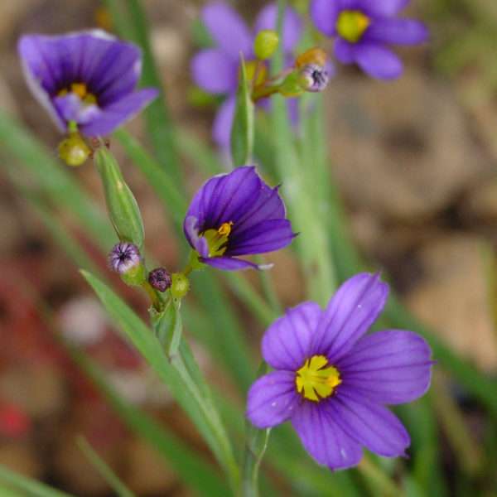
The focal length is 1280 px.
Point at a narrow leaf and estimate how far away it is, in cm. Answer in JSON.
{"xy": [243, 122], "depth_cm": 15.5}
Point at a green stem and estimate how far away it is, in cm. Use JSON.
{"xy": [210, 421], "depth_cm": 15.0}
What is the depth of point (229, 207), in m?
0.137
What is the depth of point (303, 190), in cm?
18.8
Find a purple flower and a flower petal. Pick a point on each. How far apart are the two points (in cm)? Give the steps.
Purple flower: at (341, 376), depth ≈ 14.3 cm
Flower petal: at (388, 367), depth ≈ 13.8 cm
Offset across the image ≈ 0.5 cm
Depth offset = 14.3 − 13.8 = 0.5 cm
Total distance = √(offset across the image² + depth offset²) = √(0.5² + 0.5²) = 0.7 cm
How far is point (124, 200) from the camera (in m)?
0.136
